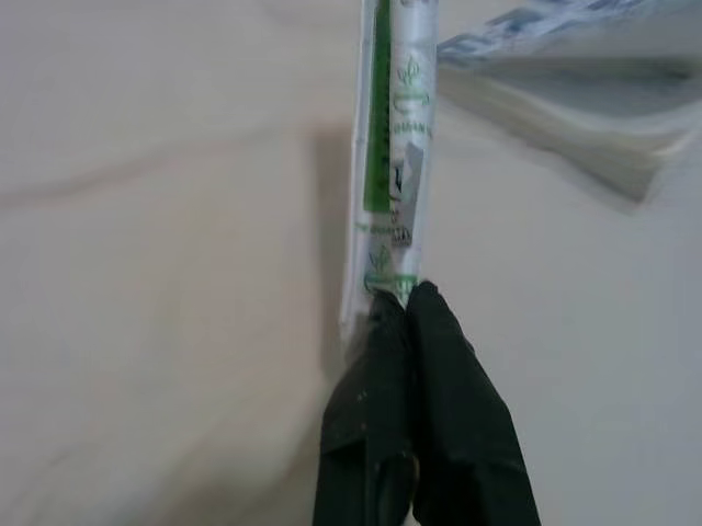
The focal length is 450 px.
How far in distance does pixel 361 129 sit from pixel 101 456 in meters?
0.107

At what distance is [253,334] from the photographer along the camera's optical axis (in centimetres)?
13.2

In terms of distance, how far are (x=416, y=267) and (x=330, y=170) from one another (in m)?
0.091

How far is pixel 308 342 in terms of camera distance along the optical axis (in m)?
0.131

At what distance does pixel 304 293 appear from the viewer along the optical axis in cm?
14.3

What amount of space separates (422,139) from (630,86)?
0.157 metres

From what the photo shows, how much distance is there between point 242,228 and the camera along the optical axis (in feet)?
0.525

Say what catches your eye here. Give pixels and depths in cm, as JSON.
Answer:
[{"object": "slim white-and-green plastic-wrapped stick", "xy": [393, 163], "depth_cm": 11.3}]

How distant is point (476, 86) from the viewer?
0.749ft

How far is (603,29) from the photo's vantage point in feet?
0.698

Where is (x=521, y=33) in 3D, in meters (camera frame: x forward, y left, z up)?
(0.235, -0.087, 0.121)

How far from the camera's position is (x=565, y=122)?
0.692ft

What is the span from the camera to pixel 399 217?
10.9 cm

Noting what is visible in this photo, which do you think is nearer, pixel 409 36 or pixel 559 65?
pixel 409 36

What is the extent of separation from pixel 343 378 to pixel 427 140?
63 mm

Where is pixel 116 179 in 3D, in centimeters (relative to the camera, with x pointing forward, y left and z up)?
(17.3, 9.3, 3.2)

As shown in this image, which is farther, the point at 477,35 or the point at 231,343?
the point at 477,35

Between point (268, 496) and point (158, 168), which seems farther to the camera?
point (158, 168)
